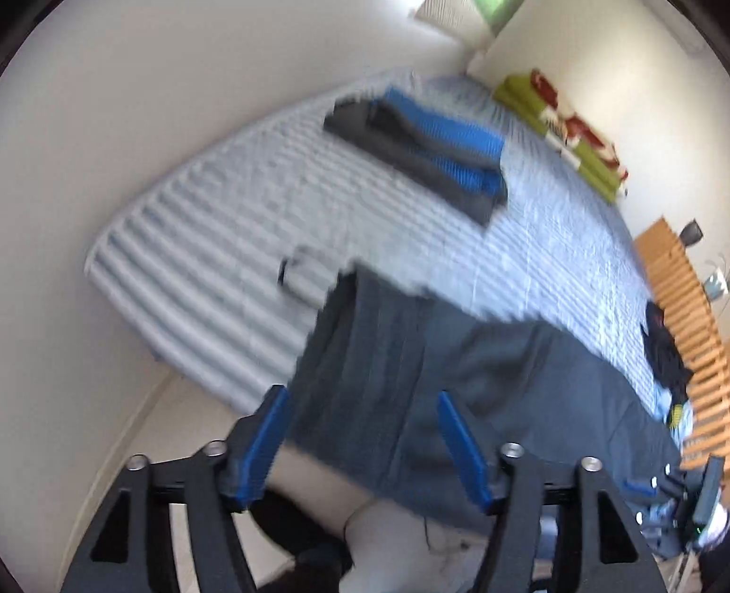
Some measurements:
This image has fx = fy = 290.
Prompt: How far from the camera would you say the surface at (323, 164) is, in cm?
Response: approx. 36.2 centimeters

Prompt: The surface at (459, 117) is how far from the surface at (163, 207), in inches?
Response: approx. 30.6 inches

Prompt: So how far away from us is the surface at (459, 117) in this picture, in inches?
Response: approx. 27.2 inches

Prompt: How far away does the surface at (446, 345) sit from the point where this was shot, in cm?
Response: approx. 25.1 centimeters

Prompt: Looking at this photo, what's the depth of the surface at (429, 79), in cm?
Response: approx. 86.3 centimeters

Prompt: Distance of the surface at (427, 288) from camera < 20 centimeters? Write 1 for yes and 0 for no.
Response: 0

